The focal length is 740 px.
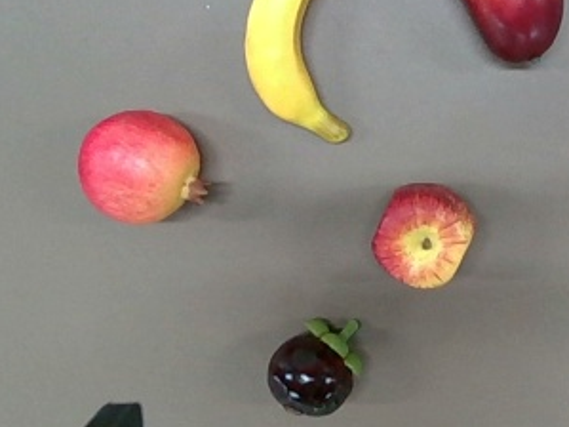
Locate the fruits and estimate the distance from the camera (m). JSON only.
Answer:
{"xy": [309, 376], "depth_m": 0.532}

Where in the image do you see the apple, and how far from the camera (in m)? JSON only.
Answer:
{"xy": [425, 235], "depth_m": 0.481}

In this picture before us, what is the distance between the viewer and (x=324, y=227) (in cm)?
55.4

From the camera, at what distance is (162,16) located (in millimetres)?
536

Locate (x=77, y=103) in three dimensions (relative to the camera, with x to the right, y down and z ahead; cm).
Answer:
(-14.9, -8.1, 56.6)

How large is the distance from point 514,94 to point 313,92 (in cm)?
14.2

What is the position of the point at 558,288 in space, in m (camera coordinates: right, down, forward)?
(0.203, 0.057, 0.530)

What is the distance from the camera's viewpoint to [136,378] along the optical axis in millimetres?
617

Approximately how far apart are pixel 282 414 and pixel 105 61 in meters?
0.299

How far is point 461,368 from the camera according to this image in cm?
56.2

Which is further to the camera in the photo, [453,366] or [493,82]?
[453,366]

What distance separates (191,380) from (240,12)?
0.285 meters

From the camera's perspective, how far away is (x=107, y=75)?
55.6 cm

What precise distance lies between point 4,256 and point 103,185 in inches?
5.87

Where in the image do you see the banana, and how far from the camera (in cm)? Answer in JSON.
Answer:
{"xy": [297, 6], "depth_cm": 48.3}

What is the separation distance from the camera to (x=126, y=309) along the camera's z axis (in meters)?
0.603

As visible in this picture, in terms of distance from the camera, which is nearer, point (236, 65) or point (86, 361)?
point (236, 65)

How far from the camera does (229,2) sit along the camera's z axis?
52.4 cm

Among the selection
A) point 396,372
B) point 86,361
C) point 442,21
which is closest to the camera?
point 442,21

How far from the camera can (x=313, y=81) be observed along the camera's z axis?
1.729 feet
